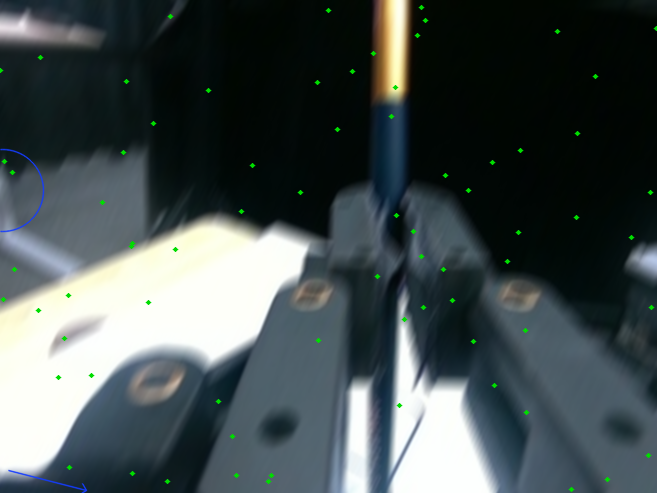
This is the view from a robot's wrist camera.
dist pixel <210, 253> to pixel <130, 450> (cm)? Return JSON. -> {"result_cm": 49.1}
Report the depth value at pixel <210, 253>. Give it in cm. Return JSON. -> {"result_cm": 52.5}
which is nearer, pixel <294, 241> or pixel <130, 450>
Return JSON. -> {"result": "pixel <130, 450>"}
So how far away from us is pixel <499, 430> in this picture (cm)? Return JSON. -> {"result_cm": 7.2}
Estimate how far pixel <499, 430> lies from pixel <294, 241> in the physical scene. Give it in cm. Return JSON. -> {"result_cm": 48.5}
